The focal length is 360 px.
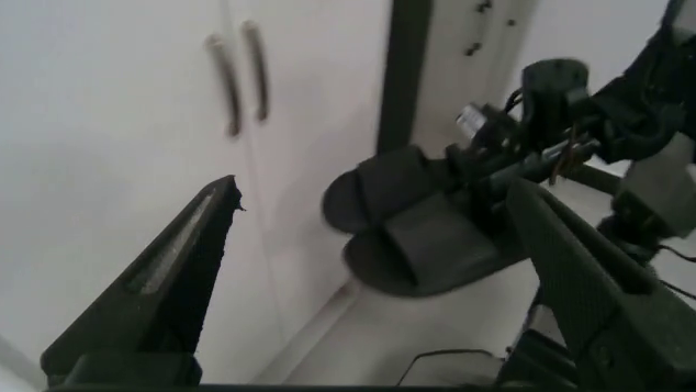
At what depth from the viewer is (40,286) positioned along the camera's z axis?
0.628 ft

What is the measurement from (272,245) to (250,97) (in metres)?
0.162

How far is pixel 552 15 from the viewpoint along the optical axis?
1.210m

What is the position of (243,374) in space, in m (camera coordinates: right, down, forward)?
(-0.132, 0.224, 0.440)

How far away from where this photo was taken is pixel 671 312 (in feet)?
0.245

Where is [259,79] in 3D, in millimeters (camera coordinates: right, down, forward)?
(-68, -89, 274)

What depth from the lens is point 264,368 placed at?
19.33 inches

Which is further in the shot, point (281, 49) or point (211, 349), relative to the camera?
point (211, 349)

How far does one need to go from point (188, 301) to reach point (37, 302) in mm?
171

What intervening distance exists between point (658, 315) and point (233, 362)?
0.424 m

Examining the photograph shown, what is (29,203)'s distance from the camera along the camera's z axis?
17.5cm

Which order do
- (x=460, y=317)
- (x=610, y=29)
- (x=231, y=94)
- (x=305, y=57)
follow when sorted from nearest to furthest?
(x=231, y=94)
(x=305, y=57)
(x=460, y=317)
(x=610, y=29)

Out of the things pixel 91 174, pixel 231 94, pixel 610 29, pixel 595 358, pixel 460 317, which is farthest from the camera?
pixel 610 29

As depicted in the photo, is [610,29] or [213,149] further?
[610,29]

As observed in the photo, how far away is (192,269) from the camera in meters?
0.092

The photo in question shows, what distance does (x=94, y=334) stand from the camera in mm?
67

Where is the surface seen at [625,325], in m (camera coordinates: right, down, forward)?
(0.058, 0.027, 0.074)

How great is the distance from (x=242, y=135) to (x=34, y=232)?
14.4cm

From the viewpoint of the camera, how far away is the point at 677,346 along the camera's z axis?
0.217 ft

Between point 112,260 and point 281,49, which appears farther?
point 281,49

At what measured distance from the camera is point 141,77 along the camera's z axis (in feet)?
0.662

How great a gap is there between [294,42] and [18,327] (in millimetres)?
264

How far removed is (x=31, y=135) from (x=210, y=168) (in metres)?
0.110
